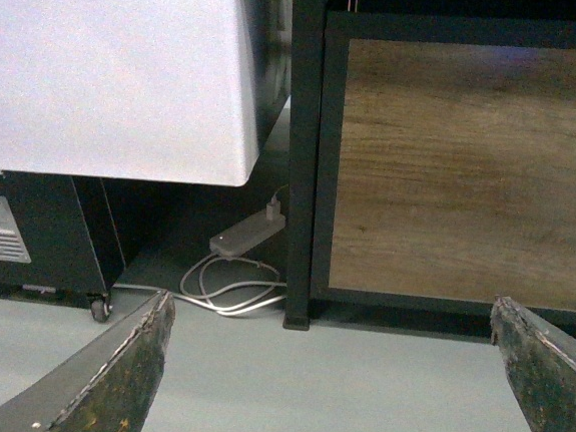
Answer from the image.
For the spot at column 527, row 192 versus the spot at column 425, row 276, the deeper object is the spot at column 425, row 276.
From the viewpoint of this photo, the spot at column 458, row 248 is 62.6 cm away.
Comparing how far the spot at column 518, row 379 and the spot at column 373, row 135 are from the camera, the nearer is the spot at column 518, row 379.
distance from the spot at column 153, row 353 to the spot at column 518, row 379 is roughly 8.1 cm
